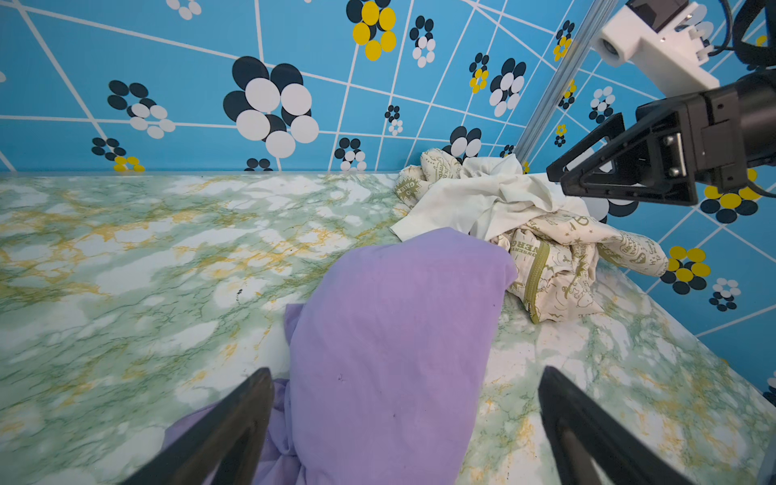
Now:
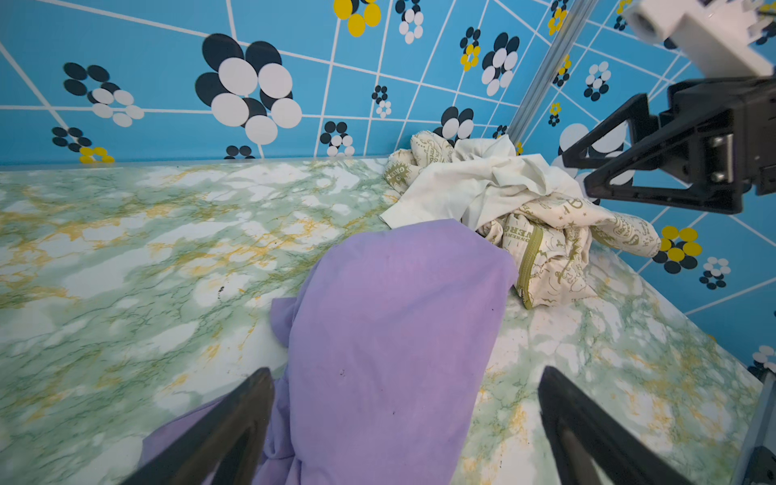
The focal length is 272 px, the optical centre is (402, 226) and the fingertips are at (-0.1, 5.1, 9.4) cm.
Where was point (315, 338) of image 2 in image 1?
[319, 341]
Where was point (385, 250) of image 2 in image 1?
[393, 259]
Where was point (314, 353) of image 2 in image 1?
[317, 356]
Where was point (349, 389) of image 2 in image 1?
[350, 392]
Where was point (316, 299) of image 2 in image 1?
[323, 304]
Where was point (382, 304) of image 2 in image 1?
[391, 310]
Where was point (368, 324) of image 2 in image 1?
[373, 329]
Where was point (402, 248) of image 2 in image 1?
[410, 256]
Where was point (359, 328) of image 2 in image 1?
[363, 332]
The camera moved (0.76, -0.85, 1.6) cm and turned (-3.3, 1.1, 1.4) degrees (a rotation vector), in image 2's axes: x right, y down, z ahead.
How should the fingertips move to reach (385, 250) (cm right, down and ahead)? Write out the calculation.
In image 1: (393, 259)
Lens distortion: small
Without the rotation = (393, 259) rotated by (3.3, -1.1, -1.4) degrees = (388, 243)
Parallax in y = 243 - 250 = -7 px, too small to triangulate
Estimated depth ≈ 35.4 cm
Right of the camera ≈ -2.3 cm
Down from the camera ≈ 3.0 cm
Offset = (right, down, depth) - fingertips = (-2.3, 3.0, 35.4) - (-0.1, 5.1, 9.4) = (-2.2, -2.1, 26.0) cm
Would the fingertips close on that exact spot? no
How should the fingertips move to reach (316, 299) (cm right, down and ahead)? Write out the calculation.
In image 1: (323, 304)
Lens distortion: small
Without the rotation = (323, 304) rotated by (3.3, -1.1, -1.4) degrees = (320, 290)
Parallax in y = 290 - 299 = -9 px, too small to triangulate
Estimated depth ≈ 29.7 cm
Right of the camera ≈ -9.5 cm
Down from the camera ≈ 7.5 cm
Offset = (right, down, depth) - fingertips = (-9.5, 7.5, 29.7) - (-0.1, 5.1, 9.4) = (-9.4, 2.4, 20.3) cm
Would the fingertips close on that exact spot? no
